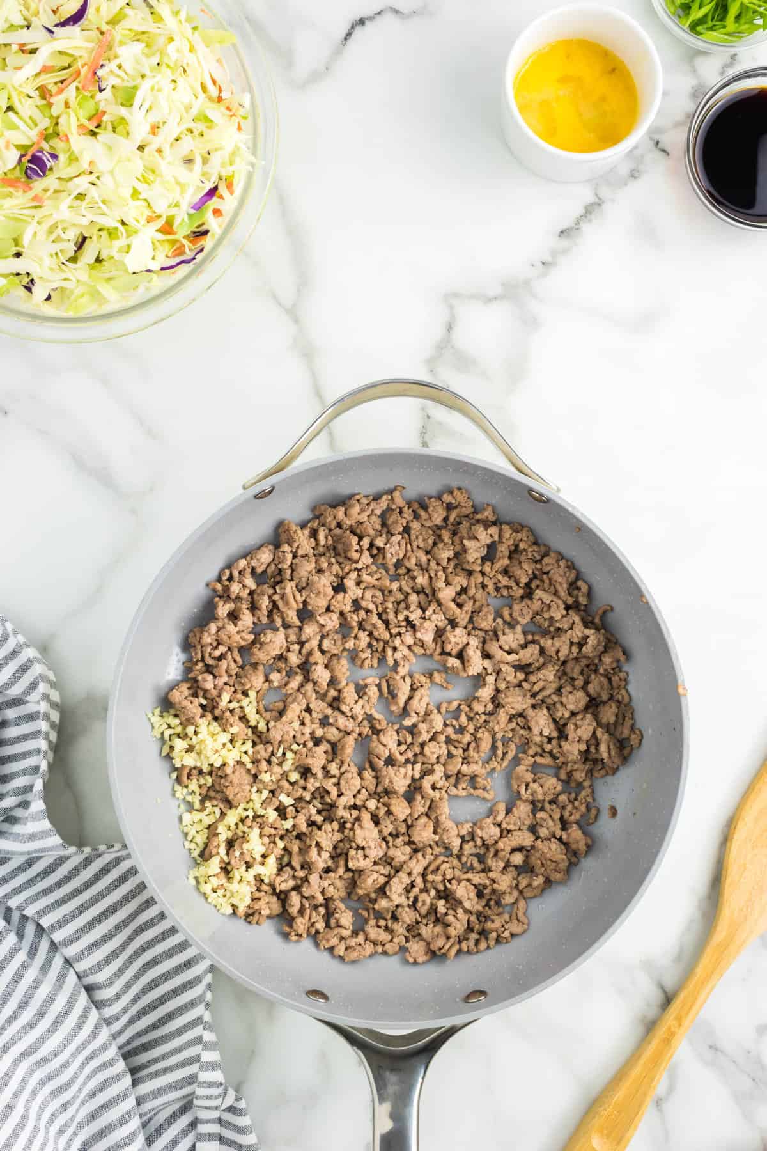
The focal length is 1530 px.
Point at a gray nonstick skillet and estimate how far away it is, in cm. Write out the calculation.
Location: (550, 915)
Edge pixels: (366, 391), (411, 1145)
Size in pixels = √((411 − 366)² + (1145 − 391)²) = 755 px
Actual size ≈ 38.9 cm
Distance from the camera = focal length × actual size / size in pixels = 1530 × 38.9 / 755 = 78.8 cm
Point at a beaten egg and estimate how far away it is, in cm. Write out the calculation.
Location: (576, 96)
Edge pixels: (518, 73), (636, 120)
Size in pixels = √((636 − 518)² + (120 − 73)²) = 127 px
Actual size ≈ 6.6 cm
Distance from the camera = focal length × actual size / size in pixels = 1530 × 6.6 / 127 = 79.5 cm
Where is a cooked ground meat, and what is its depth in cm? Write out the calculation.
Location: (417, 743)
Edge pixels: (372, 499), (451, 955)
Size in pixels = √((451 − 372)² + (955 − 499)²) = 463 px
Actual size ≈ 24.1 cm
Distance from the camera = focal length × actual size / size in pixels = 1530 × 24.1 / 463 = 79.6 cm
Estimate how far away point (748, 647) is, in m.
0.830
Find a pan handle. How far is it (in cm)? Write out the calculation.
Location: (399, 391)
Edge pixels: (245, 481), (553, 483)
Size in pixels = √((553 − 245)² + (483 − 481)²) = 308 px
Actual size ≈ 15.2 cm
Distance from the camera = focal length × actual size / size in pixels = 1530 × 15.2 / 308 = 75.5 cm
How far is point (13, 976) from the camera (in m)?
0.764
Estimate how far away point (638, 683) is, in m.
0.803
